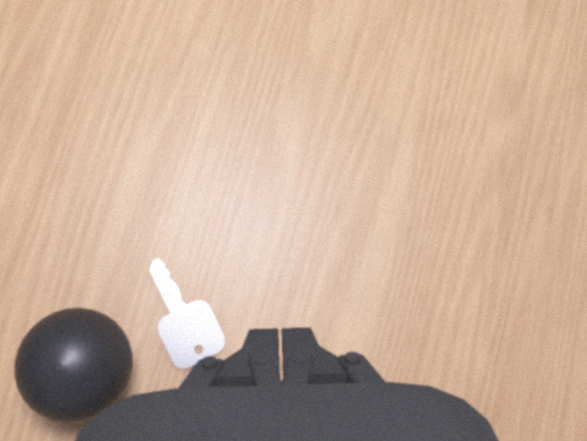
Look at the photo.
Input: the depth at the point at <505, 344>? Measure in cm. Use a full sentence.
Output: Relative to the camera, the point at <505, 344> sits at a depth of 26.3 cm.
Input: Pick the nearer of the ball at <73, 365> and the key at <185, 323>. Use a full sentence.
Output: Between the ball at <73, 365> and the key at <185, 323>, the one closer to the camera is the ball.
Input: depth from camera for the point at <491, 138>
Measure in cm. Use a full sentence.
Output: From where the picture was taken, the point at <491, 138> is about 28.3 cm away.
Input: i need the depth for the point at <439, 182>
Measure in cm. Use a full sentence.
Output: From where the picture was taken, the point at <439, 182> is about 27.5 cm away.
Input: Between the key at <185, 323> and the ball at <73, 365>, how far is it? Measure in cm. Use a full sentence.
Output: The distance of the ball at <73, 365> from the key at <185, 323> is about 5.5 cm.
